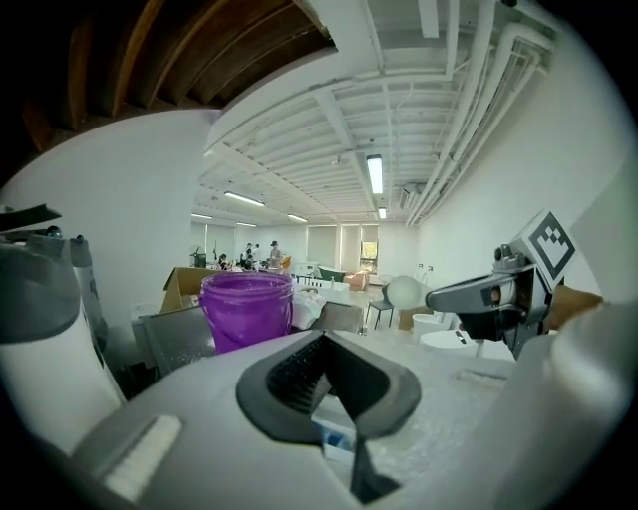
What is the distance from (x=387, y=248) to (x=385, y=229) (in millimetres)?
592

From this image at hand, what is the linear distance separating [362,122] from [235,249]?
4.906m

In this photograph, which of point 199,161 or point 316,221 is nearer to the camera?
point 199,161

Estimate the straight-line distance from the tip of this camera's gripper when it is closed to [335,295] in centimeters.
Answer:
295.9

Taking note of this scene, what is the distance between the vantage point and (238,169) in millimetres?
2477

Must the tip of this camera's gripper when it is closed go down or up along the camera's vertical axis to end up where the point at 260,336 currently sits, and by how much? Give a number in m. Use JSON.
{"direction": "down", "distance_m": 0.067}

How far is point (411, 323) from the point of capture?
90.22 inches

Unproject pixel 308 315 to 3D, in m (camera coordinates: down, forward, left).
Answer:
(0.158, 0.387, 0.032)

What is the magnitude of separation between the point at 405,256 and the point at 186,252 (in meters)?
4.916

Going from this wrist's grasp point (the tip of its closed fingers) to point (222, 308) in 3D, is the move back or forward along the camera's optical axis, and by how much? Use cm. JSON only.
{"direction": "forward", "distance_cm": 7.2}

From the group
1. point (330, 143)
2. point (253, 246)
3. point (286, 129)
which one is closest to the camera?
point (286, 129)

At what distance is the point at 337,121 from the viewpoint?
1.214 m

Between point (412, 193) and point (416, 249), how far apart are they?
2.067 m

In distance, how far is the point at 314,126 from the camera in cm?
150.5

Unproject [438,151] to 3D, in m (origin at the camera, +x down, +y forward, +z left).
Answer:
(-1.304, 1.360, -1.459)

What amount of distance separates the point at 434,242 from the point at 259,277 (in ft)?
13.077

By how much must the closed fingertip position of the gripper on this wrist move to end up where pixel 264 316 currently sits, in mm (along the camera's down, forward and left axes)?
(34, 94, 89)

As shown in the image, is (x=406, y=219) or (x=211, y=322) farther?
(x=406, y=219)

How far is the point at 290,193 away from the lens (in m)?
3.463

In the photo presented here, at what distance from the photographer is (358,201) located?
163.42 inches

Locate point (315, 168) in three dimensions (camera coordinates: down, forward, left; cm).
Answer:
(-163.8, 257.3, 9.2)

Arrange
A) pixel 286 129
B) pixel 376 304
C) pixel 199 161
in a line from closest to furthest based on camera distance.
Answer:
pixel 199 161 → pixel 286 129 → pixel 376 304

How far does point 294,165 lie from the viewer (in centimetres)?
248.3

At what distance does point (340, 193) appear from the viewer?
143.99 inches

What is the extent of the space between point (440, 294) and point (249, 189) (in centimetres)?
420.2

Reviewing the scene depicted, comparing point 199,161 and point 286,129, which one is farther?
point 286,129

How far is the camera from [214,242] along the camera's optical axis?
4.125m
